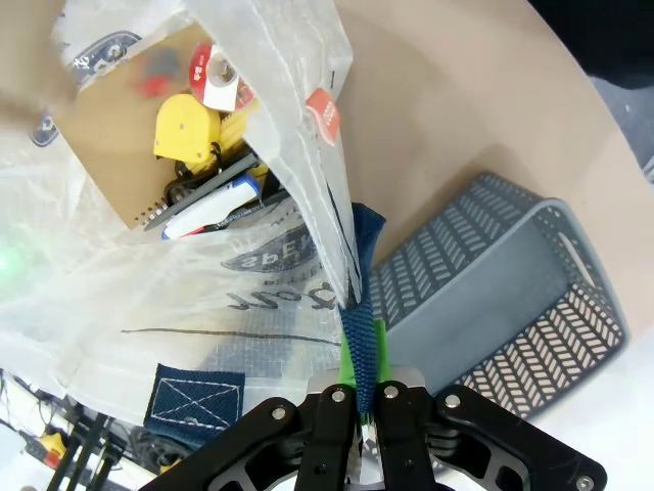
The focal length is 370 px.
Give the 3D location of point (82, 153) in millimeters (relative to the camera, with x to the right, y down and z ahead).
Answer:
(-210, -84, 260)

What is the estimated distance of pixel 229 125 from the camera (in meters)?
0.28

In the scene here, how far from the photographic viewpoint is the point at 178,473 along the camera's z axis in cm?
7.2

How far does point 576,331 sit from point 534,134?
23.1cm

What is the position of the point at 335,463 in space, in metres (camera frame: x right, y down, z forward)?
(0.002, 0.047, 0.074)

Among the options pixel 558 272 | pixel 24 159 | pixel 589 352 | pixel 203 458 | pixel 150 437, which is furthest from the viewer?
pixel 150 437

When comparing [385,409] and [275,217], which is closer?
[385,409]

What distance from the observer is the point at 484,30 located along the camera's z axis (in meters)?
0.28

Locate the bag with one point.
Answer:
(271, 292)

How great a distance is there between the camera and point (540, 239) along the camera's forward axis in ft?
1.22

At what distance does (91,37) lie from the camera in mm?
177

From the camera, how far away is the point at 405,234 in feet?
1.23

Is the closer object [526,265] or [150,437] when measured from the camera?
[526,265]

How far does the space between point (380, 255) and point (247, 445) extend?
316 millimetres

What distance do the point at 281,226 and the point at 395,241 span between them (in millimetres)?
142

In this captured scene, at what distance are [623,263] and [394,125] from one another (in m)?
0.36

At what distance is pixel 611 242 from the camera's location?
0.37 meters

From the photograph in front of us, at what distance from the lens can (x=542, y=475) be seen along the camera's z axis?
63 millimetres
